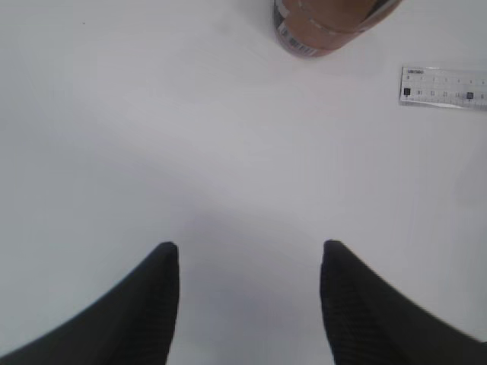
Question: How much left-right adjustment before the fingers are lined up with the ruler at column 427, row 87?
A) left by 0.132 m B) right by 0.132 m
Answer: B

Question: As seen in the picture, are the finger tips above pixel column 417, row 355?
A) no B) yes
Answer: B

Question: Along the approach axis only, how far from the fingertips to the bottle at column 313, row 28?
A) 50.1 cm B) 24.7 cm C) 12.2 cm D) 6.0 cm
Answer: C

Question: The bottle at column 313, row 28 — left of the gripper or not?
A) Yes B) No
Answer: B

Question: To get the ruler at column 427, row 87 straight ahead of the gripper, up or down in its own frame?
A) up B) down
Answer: A

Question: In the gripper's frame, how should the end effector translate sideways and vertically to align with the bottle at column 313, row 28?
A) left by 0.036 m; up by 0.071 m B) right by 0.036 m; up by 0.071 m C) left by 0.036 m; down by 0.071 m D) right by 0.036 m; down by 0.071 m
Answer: B

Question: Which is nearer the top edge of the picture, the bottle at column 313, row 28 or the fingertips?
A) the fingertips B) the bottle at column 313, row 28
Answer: B

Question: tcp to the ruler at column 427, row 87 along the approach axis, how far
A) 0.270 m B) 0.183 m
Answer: B

